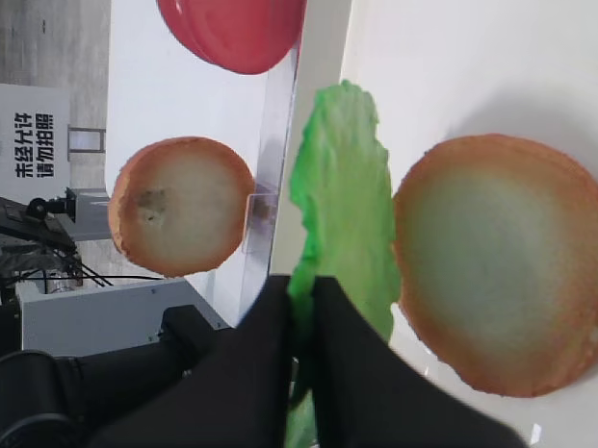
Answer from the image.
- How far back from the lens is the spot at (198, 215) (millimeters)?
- Relative to the camera, the spot at (198, 215) sits at a depth of 306 millimetres.
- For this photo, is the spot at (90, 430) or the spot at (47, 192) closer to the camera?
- Weighing the spot at (90, 430) against the spot at (47, 192) for camera distance, the nearer is the spot at (90, 430).
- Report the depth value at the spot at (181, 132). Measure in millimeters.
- The range from the camera to the spot at (181, 132) is 455 millimetres.
